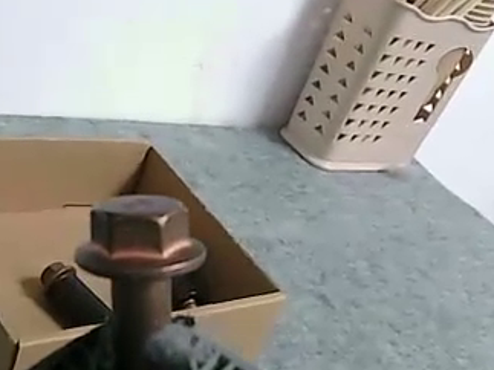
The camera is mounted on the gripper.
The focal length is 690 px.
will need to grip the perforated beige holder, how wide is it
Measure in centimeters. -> 12.9
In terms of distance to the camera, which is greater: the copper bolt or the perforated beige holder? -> perforated beige holder
